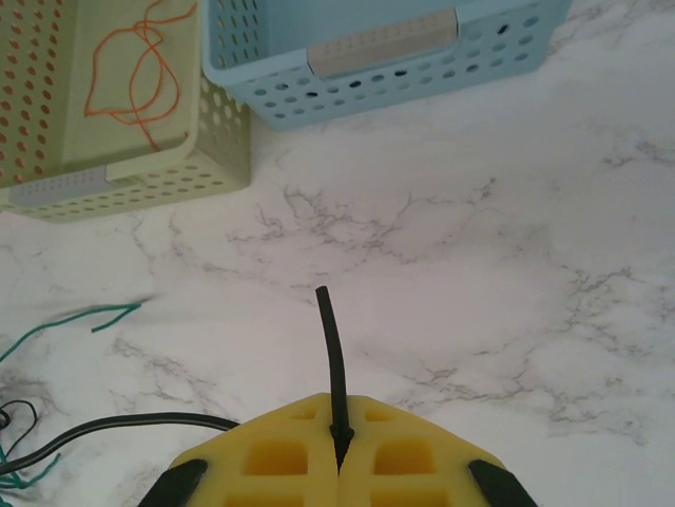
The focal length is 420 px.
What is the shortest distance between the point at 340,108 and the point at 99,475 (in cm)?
32.0

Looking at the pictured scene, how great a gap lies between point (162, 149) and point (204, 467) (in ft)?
1.100

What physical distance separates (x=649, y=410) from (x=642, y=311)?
52 millimetres

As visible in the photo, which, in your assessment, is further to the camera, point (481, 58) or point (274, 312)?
point (274, 312)

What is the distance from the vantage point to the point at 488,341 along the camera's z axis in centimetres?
24.8

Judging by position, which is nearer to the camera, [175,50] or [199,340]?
[199,340]

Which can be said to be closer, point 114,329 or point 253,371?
point 253,371

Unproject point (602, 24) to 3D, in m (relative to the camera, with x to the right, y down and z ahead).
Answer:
(0.172, -0.150, 0.268)

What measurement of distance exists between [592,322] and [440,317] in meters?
0.084

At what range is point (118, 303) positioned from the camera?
0.333m

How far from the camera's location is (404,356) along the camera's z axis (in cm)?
26.0

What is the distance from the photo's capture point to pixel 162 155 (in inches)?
9.60

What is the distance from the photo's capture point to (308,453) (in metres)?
0.068

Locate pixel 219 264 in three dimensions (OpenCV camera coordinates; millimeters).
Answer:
(-88, 6, 313)

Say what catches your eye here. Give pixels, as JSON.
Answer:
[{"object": "black cable", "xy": [335, 360]}]

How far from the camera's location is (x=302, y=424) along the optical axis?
0.249 ft

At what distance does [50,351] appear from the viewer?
1.126ft

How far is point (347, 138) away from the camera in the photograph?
304 millimetres
